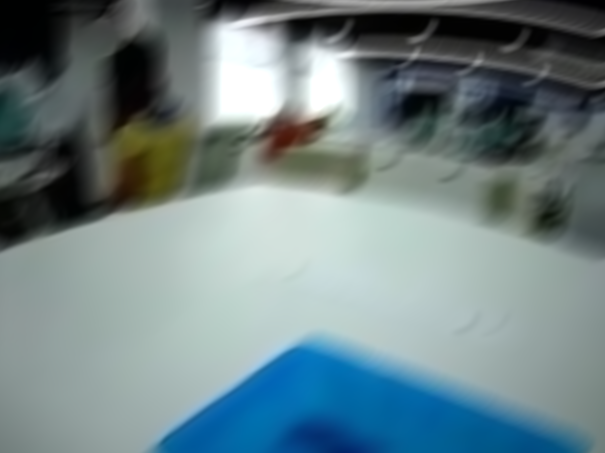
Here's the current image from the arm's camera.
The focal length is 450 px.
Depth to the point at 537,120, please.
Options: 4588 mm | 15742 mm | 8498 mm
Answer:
4588 mm
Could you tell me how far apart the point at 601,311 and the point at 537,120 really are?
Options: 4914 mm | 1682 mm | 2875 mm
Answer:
4914 mm
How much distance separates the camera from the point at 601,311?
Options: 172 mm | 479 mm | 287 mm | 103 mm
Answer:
479 mm
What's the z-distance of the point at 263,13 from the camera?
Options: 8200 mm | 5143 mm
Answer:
5143 mm
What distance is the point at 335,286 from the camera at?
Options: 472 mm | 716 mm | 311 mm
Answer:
472 mm
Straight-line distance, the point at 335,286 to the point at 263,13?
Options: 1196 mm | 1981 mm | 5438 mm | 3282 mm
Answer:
5438 mm
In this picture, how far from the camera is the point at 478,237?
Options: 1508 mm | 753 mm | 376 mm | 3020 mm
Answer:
753 mm
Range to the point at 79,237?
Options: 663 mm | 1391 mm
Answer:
663 mm
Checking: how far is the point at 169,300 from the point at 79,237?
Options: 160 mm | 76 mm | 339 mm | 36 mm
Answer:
339 mm
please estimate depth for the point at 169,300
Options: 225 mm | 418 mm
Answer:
418 mm
